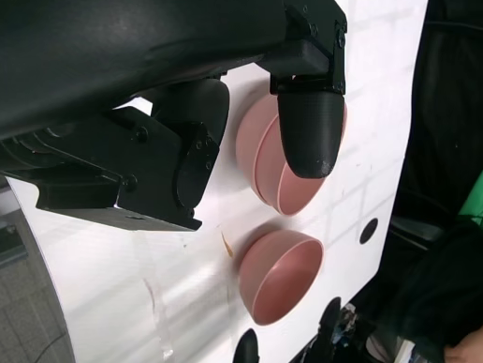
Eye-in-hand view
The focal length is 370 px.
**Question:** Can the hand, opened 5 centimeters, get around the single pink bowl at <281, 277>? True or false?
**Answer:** False.

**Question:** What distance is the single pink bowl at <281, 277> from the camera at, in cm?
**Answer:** 50 centimeters.

